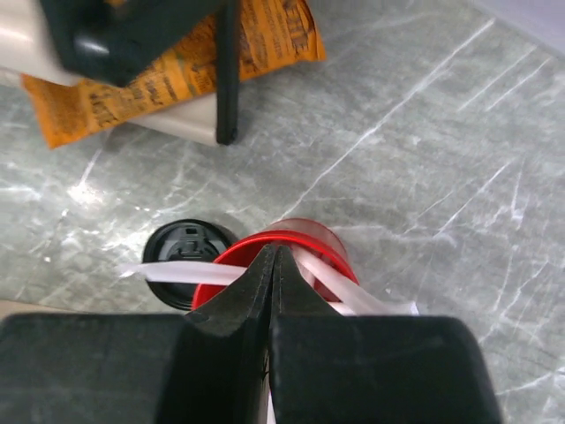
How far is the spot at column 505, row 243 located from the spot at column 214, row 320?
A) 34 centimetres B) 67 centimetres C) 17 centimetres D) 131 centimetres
A
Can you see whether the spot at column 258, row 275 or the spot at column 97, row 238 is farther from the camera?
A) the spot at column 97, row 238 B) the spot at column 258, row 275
A
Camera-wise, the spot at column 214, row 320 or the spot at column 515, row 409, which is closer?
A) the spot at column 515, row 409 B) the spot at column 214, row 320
B
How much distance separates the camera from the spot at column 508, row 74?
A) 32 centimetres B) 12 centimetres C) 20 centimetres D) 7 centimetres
A
